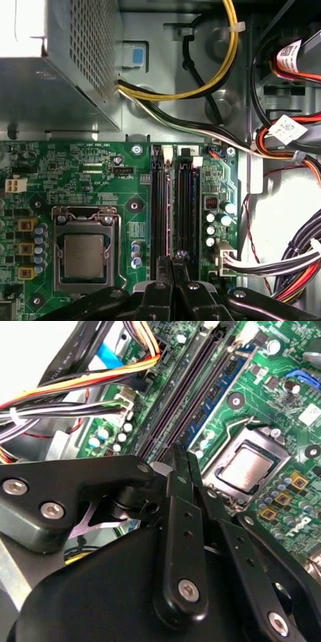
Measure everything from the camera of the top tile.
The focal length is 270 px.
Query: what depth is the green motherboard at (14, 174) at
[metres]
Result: 0.202 metres
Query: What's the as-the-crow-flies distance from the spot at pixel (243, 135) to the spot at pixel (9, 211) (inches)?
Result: 7.7 inches
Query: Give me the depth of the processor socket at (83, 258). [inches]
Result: 7.8 inches
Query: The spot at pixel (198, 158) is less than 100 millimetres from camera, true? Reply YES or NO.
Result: NO
